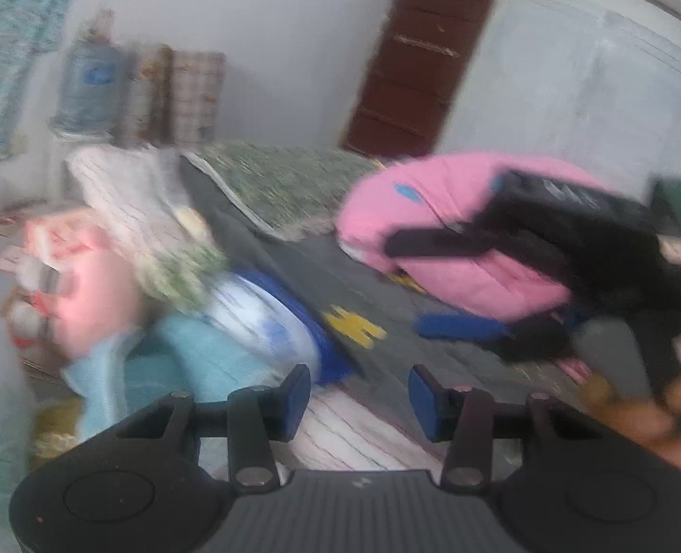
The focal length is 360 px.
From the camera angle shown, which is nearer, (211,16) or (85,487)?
(85,487)

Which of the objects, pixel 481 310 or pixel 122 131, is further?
pixel 122 131

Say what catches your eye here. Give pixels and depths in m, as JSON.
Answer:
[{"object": "striped pale cloth", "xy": [348, 422], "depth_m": 0.233}]

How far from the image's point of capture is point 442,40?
2062 millimetres

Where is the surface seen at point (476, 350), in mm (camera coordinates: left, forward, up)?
(-165, 404, -89)

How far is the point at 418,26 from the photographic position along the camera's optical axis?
2116 millimetres

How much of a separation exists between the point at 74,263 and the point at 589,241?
12.28 inches

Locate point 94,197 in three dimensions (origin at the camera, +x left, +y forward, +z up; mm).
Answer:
(302, 354, 98)

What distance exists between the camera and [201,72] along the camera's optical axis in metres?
1.388

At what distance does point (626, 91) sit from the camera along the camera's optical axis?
57.51 inches

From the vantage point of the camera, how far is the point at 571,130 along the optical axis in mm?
1767

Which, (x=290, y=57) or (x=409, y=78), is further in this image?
(x=409, y=78)

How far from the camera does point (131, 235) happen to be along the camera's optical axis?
321 mm

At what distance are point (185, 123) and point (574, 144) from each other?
2229 millimetres

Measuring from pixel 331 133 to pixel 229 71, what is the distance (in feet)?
3.500

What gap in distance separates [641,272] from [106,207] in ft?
1.533

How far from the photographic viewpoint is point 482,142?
212.6 centimetres

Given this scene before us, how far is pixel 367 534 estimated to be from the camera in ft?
0.147
